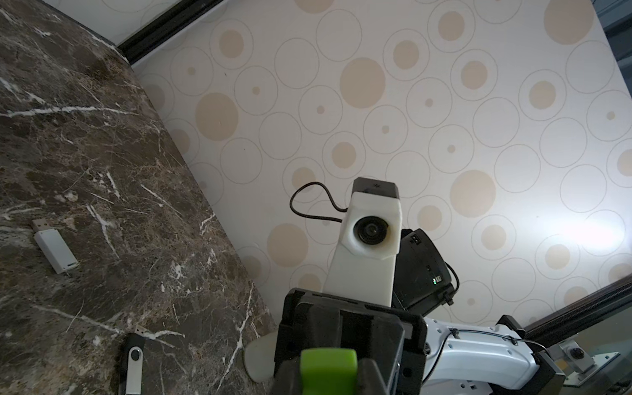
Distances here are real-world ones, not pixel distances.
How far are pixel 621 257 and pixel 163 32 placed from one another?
3.851 feet

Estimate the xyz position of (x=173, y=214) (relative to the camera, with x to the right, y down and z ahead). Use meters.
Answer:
(-0.249, 0.030, 0.503)

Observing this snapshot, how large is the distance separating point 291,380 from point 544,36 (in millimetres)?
835

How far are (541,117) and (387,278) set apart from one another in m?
0.673

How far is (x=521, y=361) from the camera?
350 mm

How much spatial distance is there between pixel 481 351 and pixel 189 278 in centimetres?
43.3

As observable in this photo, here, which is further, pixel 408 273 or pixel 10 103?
pixel 10 103

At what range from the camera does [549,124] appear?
0.630m

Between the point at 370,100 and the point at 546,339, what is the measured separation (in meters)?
0.677

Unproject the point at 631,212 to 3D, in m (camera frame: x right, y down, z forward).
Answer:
(0.733, 0.032, 0.626)

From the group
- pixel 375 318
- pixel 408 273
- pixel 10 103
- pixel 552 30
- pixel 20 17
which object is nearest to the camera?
pixel 375 318

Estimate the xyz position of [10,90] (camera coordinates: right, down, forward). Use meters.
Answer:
(-0.347, -0.113, 0.339)

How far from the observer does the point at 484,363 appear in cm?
34.4

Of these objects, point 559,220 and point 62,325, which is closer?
point 62,325

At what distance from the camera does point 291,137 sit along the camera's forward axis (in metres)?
0.687

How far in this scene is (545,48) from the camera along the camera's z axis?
622mm

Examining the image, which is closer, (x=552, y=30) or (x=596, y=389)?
(x=596, y=389)

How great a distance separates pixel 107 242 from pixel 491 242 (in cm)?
74.4

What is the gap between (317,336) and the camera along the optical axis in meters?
0.156

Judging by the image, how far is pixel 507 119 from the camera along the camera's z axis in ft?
2.092

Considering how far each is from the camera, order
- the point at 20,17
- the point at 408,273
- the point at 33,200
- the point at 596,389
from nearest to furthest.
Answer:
1. the point at 408,273
2. the point at 33,200
3. the point at 20,17
4. the point at 596,389

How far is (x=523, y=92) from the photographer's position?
24.85 inches

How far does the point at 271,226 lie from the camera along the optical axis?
0.704 meters
